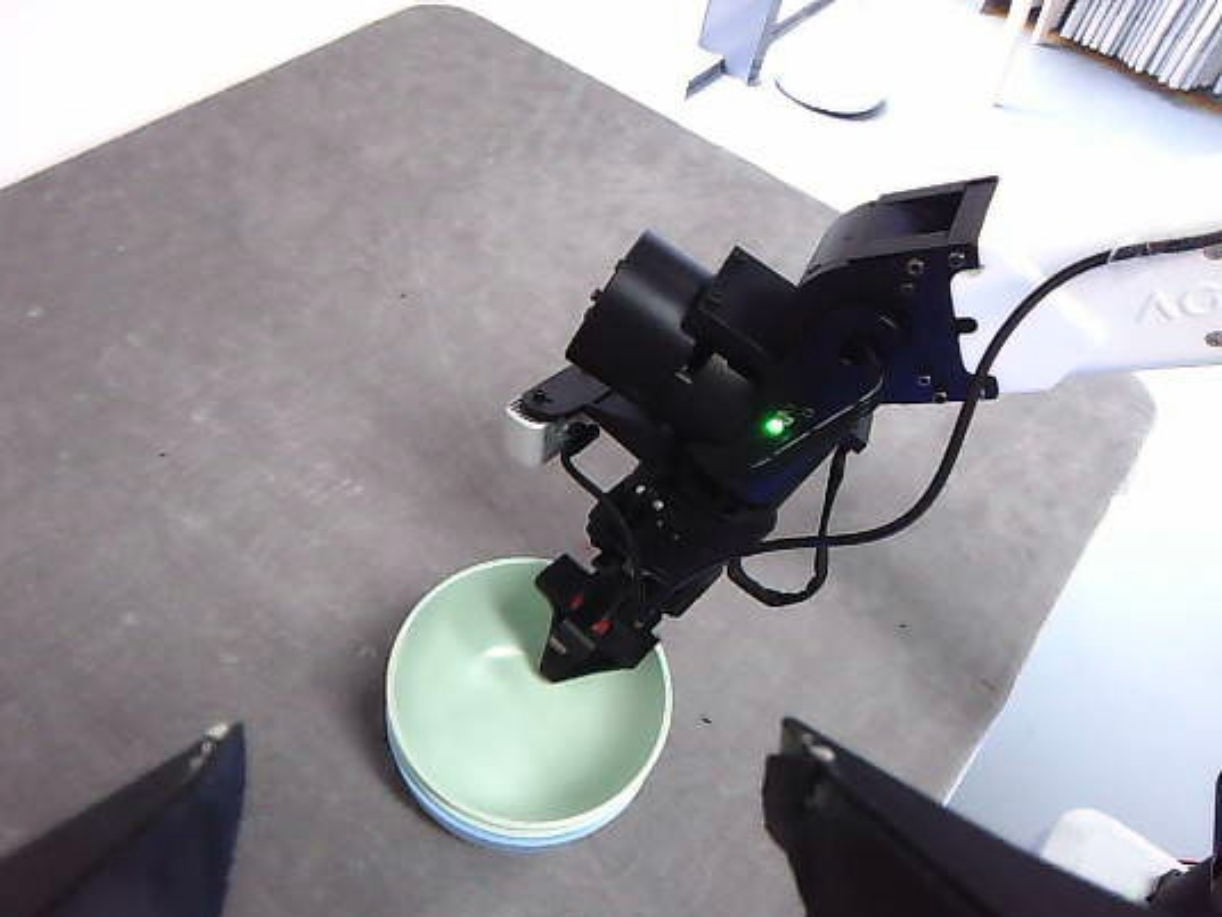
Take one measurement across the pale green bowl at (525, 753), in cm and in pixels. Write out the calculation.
Physical size ≈ 14.3 cm
Opposite edges: (407, 618), (637, 790)
Size in pixels = √((637 - 407)² + (790 - 618)²) = 287 px
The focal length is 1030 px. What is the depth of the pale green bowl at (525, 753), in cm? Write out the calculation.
Depth = focal length × physical size / size in pixels = 1030 × 14.3 / 287 = 51.3 cm
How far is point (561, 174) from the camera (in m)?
0.911
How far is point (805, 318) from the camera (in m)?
0.394
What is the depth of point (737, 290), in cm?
40.0
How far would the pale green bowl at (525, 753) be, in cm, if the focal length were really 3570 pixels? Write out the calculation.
Depth = focal length × physical size / size in pixels = 3570 × 14.3 / 287 = 177.9 cm
